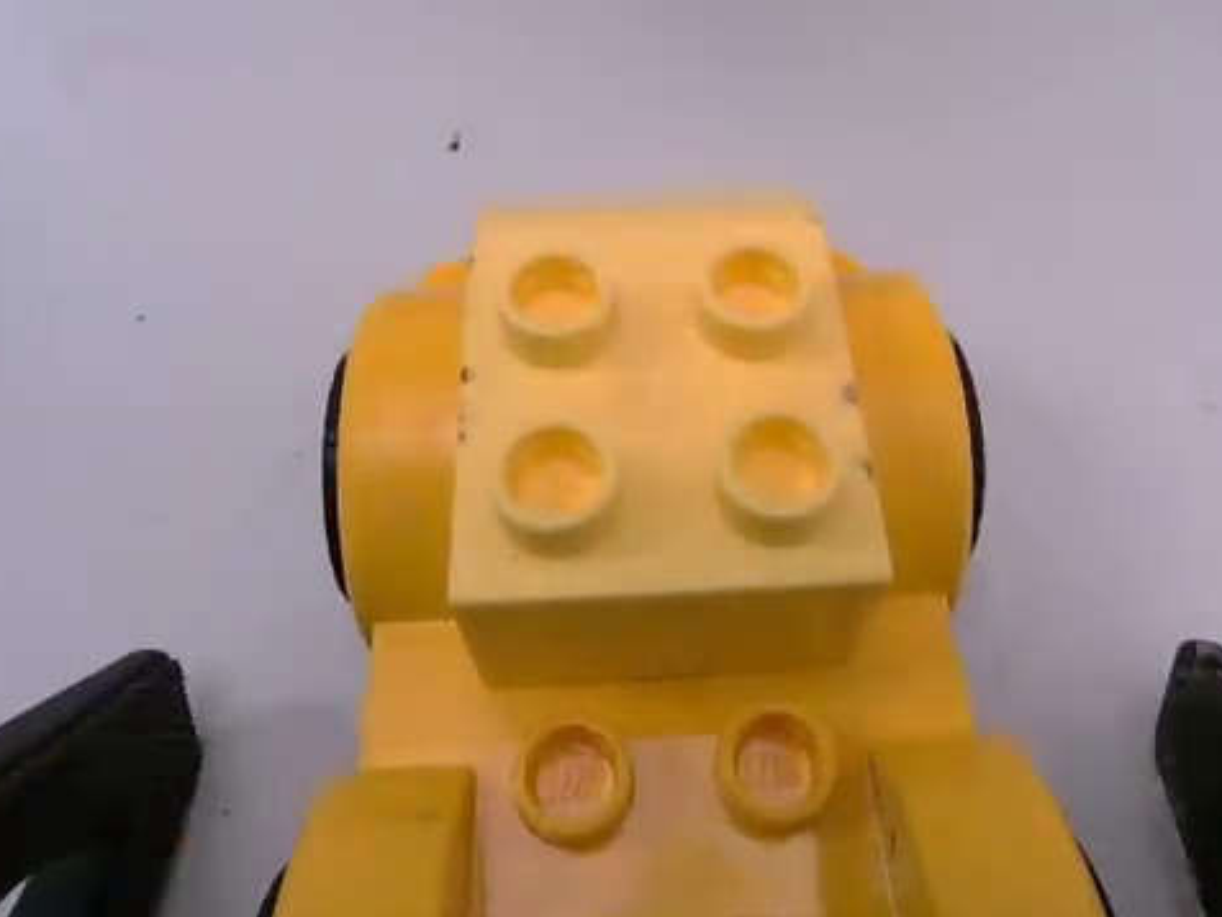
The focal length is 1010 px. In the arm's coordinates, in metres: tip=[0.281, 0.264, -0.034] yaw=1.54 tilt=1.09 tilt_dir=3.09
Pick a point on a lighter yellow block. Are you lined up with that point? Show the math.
Lighter yellow block: pixel (663, 348)
Going straight down, the gripper lands at: (672, 704)
Offset right in the image ≈ -0.002 m
Offset up in the image ≈ 0.017 m
Image right, in the arm's axes = (cos(yaw), sin(yaw)) = (cos(1.54), sin(1.54)) = (0.031, 1.000)
Image up, in the arm's axes = (-sin(yaw), cos(yaw)) = (-1.000, 0.031)
Move = offset right * image right + offset up * image up = -0.002 * (0.031, 1.000) + 0.017 * (-1.000, 0.031) = (-0.017, -0.001) m
Goal = tip + move = (0.281, 0.264) + (-0.017, -0.001) = (0.264, 0.263) m
Length of the move = sqrt((-0.017)^2 + (-0.001)^2) = 0.017 m
Lined up (within 0.02 m)? 0.017 < 0.02, so yes
